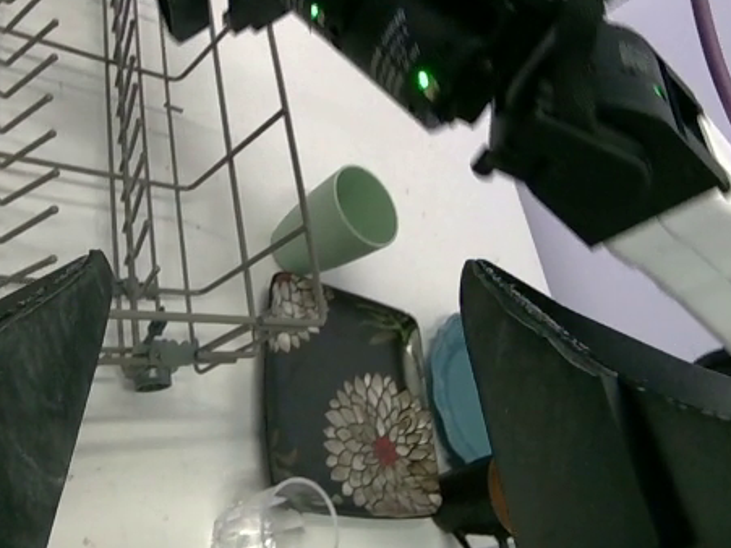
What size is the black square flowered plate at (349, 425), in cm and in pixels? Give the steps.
True span ≈ 19.0 cm
Edges: (336, 291), (356, 516)
Span in the image = √((356 − 336)² + (516 − 291)²) = 226 px
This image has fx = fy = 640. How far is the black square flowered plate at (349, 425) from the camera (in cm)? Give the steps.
Depth = focal length × true span / span in the image = 640 × 19.0 / 226 = 53.8 cm
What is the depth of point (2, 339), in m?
0.097
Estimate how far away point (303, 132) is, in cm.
71.3
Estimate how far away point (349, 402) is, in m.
0.564
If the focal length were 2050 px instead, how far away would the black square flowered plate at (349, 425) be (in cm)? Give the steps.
Depth = focal length × true span / span in the image = 2050 × 19.0 / 226 = 172.3 cm
